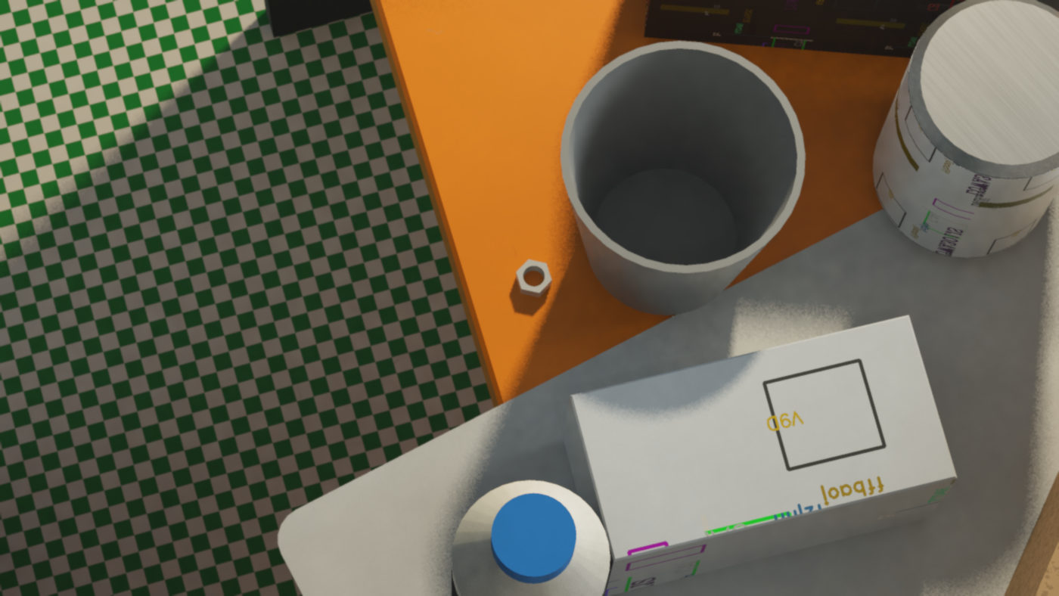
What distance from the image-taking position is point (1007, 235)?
1.218 meters

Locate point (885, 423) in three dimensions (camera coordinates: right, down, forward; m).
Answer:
(0.134, 0.047, 1.150)

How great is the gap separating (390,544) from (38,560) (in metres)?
0.769

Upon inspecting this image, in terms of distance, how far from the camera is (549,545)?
107.0 centimetres

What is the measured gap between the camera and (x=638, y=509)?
113.8 cm

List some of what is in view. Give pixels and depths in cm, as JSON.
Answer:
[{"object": "can", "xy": [974, 129], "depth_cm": 114.3}, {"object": "cup", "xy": [679, 172], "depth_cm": 124.7}]

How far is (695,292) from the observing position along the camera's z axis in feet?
3.871

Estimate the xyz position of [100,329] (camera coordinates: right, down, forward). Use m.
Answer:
(-0.277, 0.020, 1.970)

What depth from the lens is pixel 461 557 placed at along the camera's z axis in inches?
43.44

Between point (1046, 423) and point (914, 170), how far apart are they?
124 mm

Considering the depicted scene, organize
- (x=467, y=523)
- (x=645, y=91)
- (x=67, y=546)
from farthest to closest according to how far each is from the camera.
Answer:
(x=67, y=546)
(x=645, y=91)
(x=467, y=523)

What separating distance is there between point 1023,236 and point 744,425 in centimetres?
16.6

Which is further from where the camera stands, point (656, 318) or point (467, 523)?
point (656, 318)

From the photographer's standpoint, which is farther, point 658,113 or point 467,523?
point 658,113

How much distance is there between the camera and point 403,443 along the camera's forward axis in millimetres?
1954

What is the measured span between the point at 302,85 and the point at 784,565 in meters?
0.887

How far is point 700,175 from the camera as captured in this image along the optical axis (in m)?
1.245

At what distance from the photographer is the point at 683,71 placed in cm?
117.1
